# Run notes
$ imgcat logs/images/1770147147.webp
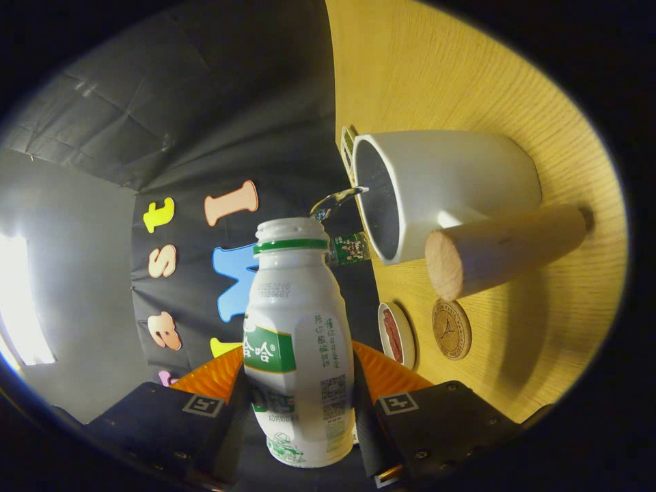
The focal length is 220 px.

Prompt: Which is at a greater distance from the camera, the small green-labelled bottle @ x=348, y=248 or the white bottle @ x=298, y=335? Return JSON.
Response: {"value": "small green-labelled bottle"}

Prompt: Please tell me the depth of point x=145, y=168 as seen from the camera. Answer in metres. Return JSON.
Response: {"value_m": 0.912}

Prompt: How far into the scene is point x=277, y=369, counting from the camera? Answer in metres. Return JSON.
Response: {"value_m": 0.081}

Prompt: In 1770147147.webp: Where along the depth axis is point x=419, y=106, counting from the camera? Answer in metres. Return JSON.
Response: {"value_m": 0.180}

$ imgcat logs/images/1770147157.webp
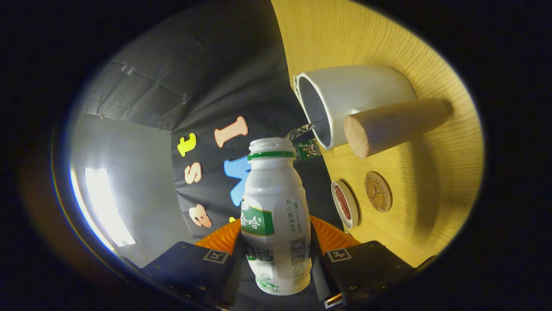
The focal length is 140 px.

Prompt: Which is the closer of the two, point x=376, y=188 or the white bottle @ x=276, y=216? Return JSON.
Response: {"value": "white bottle @ x=276, y=216"}

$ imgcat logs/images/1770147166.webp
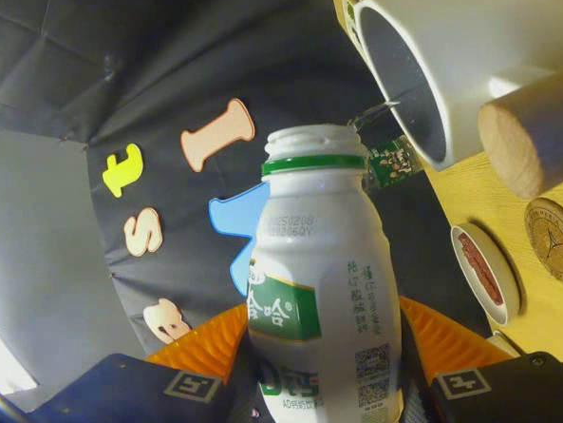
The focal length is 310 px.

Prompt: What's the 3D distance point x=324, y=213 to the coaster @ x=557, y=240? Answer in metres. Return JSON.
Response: {"value_m": 0.226}

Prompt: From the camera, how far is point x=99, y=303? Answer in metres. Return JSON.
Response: {"value_m": 1.345}

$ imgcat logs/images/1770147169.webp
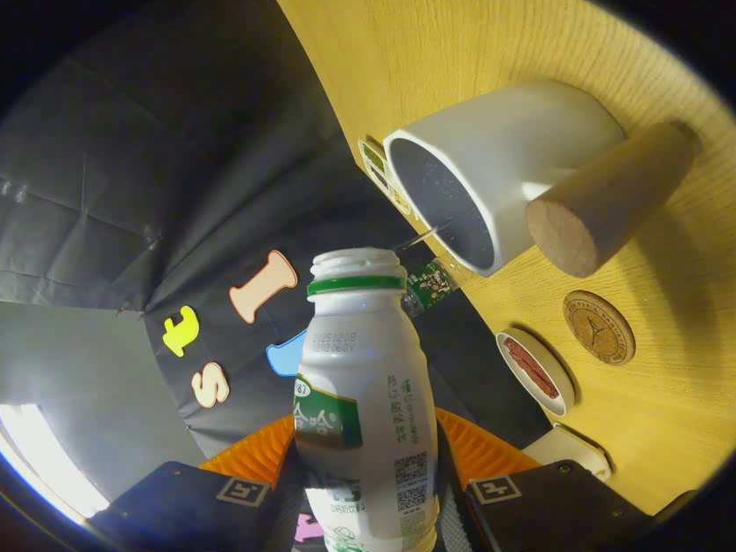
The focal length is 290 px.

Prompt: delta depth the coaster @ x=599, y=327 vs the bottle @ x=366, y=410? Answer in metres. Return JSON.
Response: {"value_m": 0.112}

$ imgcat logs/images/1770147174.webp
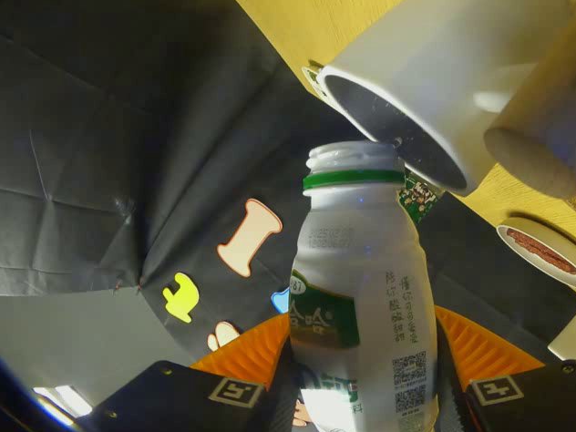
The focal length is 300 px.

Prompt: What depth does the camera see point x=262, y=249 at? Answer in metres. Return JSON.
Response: {"value_m": 1.018}

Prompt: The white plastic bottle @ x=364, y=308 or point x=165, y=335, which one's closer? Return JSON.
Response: {"value": "white plastic bottle @ x=364, y=308"}

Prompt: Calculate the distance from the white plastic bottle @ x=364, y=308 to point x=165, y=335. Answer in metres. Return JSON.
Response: {"value_m": 1.588}

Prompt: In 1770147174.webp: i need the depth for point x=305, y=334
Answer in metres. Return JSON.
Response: {"value_m": 0.099}

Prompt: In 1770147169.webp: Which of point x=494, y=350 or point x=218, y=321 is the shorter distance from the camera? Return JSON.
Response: {"value": "point x=494, y=350"}

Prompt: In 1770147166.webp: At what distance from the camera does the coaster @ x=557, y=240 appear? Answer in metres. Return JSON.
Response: {"value_m": 0.180}

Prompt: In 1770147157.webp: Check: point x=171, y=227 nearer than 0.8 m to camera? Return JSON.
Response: {"value": false}

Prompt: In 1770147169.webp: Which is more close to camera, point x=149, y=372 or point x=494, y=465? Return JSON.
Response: {"value": "point x=494, y=465"}

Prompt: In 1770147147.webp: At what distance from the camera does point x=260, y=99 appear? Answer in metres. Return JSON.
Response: {"value_m": 0.724}

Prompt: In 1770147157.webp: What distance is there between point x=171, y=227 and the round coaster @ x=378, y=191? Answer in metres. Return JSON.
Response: {"value_m": 1.906}

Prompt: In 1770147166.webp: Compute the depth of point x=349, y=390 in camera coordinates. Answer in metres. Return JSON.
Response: {"value_m": 0.091}

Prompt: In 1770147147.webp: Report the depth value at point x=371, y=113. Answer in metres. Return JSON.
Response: {"value_m": 0.317}

